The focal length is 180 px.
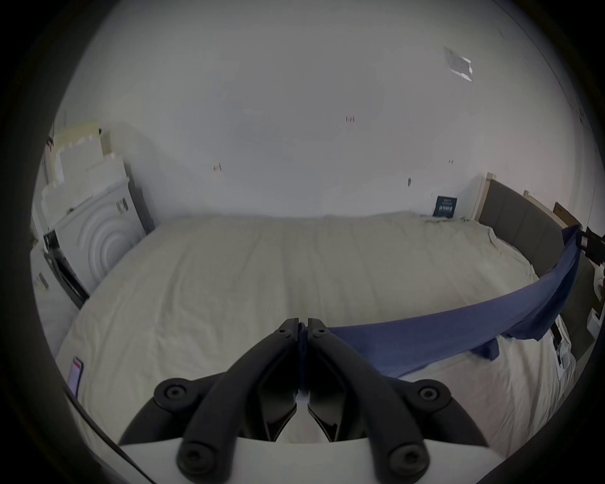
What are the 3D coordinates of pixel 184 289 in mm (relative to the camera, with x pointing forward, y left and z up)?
(449, 353, -140)

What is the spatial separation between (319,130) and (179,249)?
78.4cm

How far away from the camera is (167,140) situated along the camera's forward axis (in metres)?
0.673

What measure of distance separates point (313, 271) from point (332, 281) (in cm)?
7.1

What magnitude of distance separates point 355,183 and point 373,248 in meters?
0.371

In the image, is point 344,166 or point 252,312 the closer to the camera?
point 252,312

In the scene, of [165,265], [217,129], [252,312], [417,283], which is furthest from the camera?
[217,129]

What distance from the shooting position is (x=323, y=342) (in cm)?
8.1

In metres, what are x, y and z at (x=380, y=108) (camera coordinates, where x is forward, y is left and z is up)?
(0.609, -0.351, 0.606)

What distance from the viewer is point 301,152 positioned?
748 mm

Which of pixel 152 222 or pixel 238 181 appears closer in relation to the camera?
pixel 238 181

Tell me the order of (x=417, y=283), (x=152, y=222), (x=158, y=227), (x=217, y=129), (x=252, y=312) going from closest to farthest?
(x=252, y=312) → (x=417, y=283) → (x=217, y=129) → (x=158, y=227) → (x=152, y=222)

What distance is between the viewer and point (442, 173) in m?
0.750

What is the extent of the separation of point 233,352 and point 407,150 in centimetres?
103.1

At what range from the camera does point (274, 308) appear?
0.411m

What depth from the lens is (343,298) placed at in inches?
17.03

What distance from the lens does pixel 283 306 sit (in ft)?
1.365

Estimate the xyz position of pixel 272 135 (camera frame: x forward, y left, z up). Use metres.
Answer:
(0.705, 0.139, 0.480)

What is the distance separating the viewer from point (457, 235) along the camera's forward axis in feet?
2.169

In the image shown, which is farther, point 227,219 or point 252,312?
point 227,219

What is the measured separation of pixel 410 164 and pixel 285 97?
673mm

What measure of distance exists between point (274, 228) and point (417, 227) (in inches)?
25.86

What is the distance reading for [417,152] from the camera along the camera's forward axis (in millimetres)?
706
